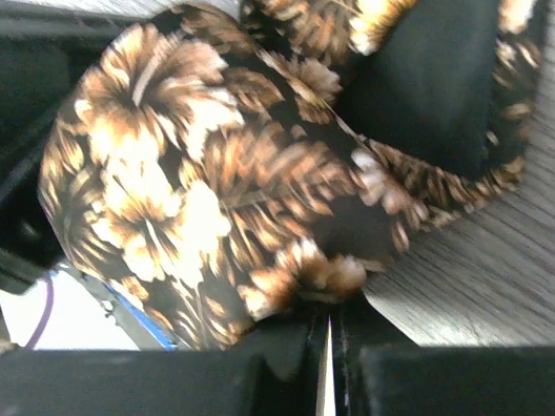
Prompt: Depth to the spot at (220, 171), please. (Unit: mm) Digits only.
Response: 85

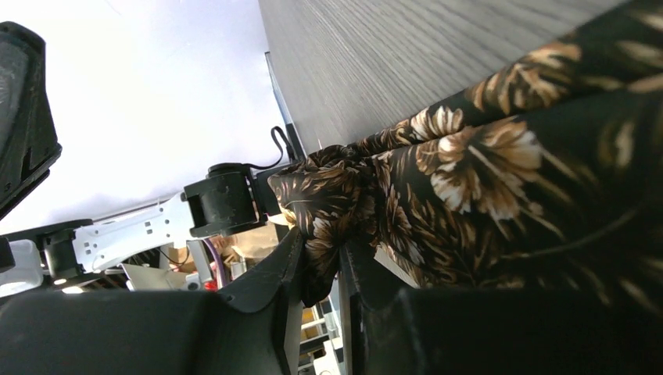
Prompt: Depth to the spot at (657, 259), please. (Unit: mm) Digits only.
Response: 38

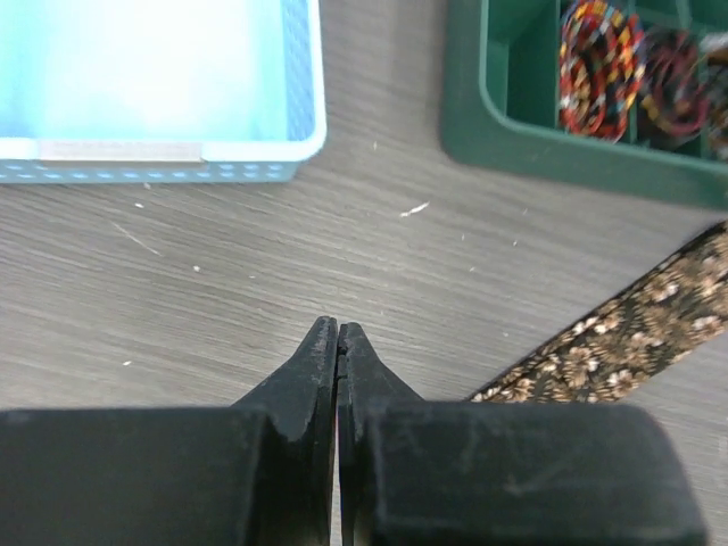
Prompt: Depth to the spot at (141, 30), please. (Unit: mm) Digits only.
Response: 329

